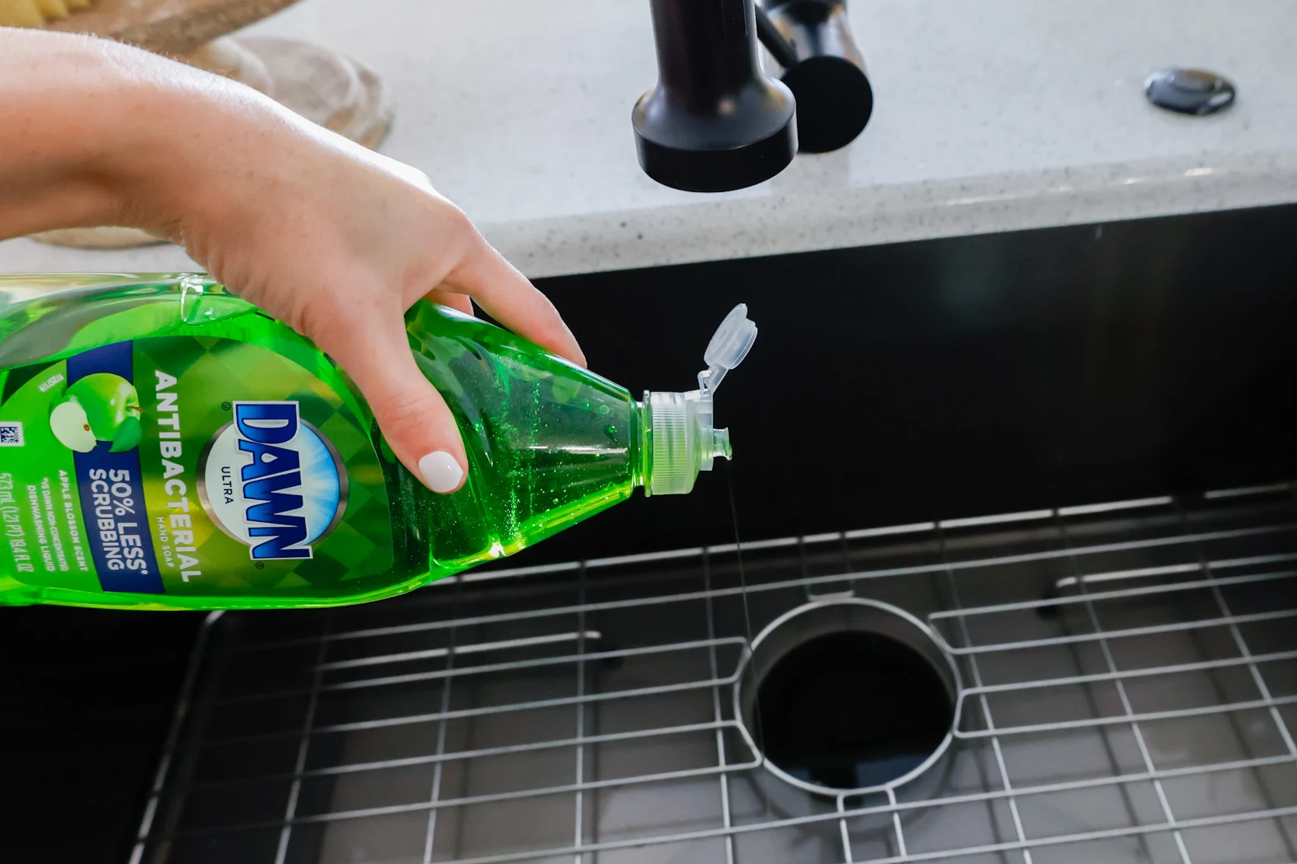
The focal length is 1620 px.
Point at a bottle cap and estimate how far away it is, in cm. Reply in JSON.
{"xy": [695, 413], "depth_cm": 41.4}
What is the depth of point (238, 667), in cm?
54.8
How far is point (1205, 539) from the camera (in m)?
0.58
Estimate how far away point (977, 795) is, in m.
0.50
